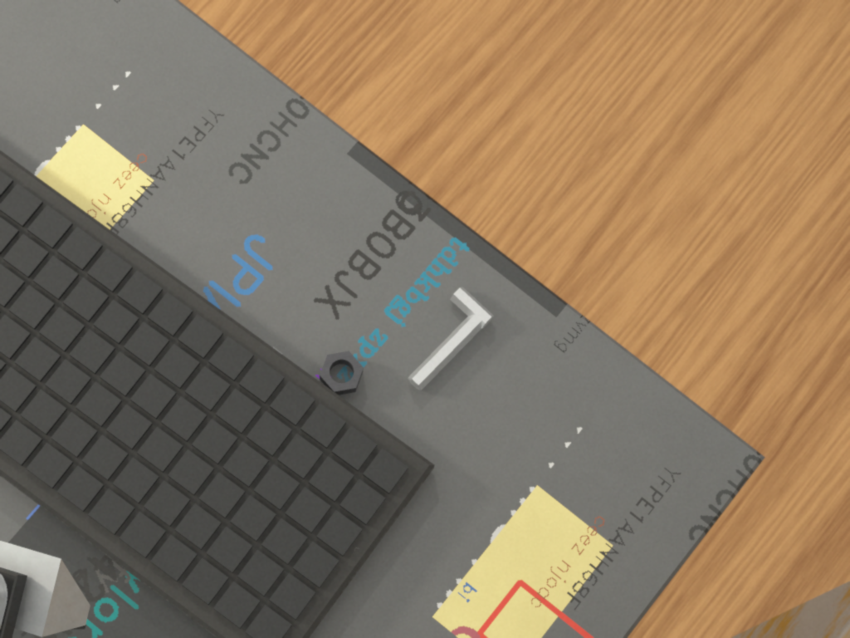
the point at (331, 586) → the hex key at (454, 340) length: 13.9 centimeters
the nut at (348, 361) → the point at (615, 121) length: 111.2 centimeters
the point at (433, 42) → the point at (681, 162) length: 28.9 centimeters
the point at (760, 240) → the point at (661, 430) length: 106.2 centimeters
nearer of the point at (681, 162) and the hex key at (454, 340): The hex key at (454, 340)
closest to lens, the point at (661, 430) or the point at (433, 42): The point at (661, 430)
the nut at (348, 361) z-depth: 97.3 centimeters
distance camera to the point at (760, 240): 201.0 centimeters
